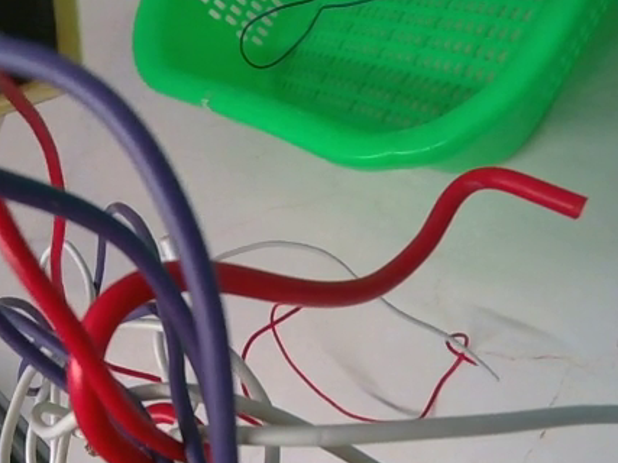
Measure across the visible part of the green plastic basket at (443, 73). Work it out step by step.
True size ≈ 23.1 cm
Edge pixels: (138, 65), (572, 65)
Size in pixels = 572 − 138 = 434 px
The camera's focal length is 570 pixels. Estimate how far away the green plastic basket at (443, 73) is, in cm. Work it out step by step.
Distance from the camera = focal length × true size ÷ size in pixels = 570 × 23.1 ÷ 434 = 30.3 cm
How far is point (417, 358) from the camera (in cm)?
29.4
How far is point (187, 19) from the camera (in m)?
0.364
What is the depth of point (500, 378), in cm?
26.7
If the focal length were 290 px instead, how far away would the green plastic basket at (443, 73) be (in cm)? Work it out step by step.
Distance from the camera = focal length × true size ÷ size in pixels = 290 × 23.1 ÷ 434 = 15.4 cm
